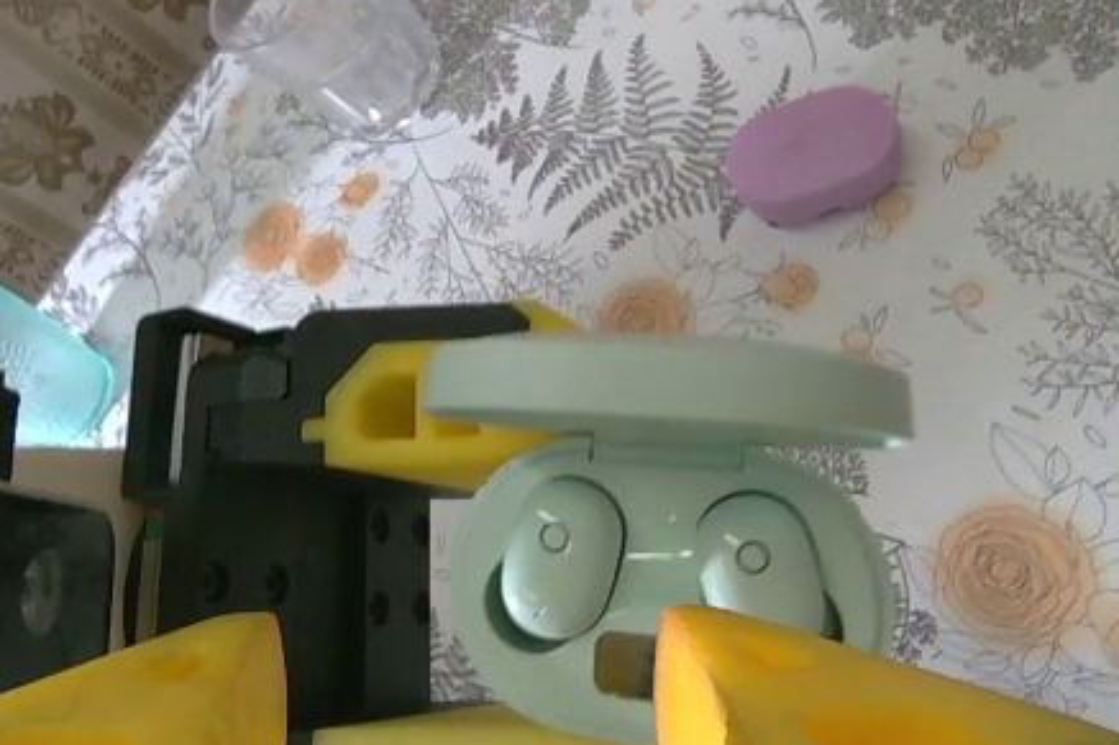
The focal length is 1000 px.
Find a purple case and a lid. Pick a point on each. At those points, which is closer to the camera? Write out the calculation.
Purple case: pixel (813, 157), depth ≈ 34.7 cm
Lid: pixel (641, 392), depth ≈ 10.6 cm
Comparison: 10.6 < 34.7
Closer: lid
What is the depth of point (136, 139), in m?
0.69
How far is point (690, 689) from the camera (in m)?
0.08
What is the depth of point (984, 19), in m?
0.36
